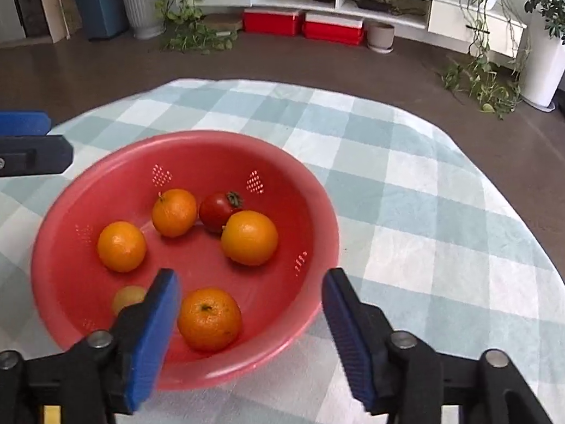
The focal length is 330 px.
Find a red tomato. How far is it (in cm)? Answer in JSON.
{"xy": [216, 207], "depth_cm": 24.3}
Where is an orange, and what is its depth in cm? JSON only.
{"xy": [210, 318], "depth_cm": 17.7}
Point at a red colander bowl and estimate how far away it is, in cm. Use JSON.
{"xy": [277, 295], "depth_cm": 20.0}
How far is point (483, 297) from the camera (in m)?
0.196
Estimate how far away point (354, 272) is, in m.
0.224
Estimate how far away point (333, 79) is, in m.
1.466
